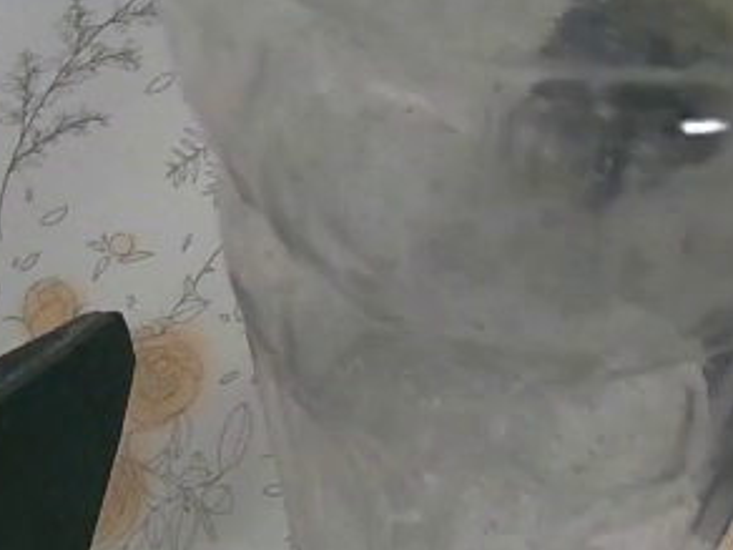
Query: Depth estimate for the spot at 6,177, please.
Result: Approximately 32.3 centimeters.
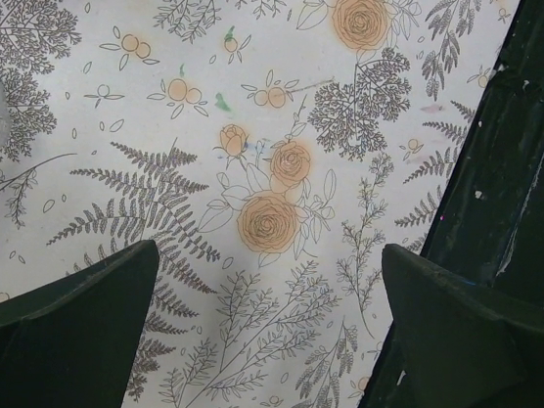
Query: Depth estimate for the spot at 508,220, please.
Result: Approximately 29.4 centimeters.
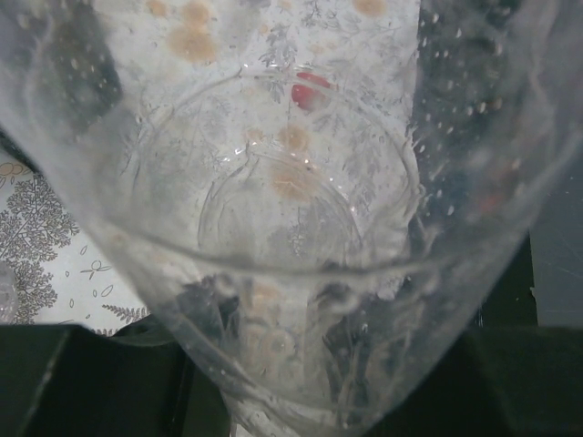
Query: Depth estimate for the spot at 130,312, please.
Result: Approximately 24.8 centimeters.
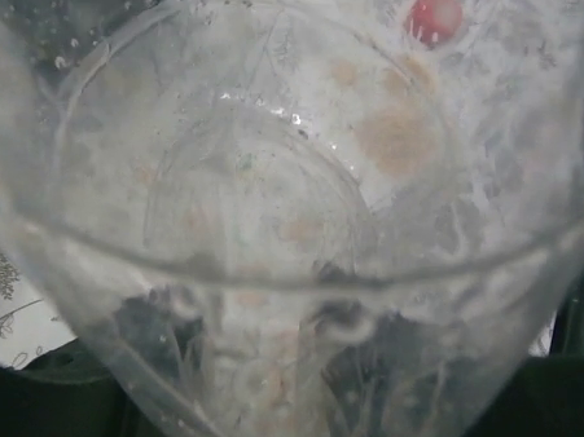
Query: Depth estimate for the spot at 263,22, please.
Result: Approximately 30.3 centimeters.
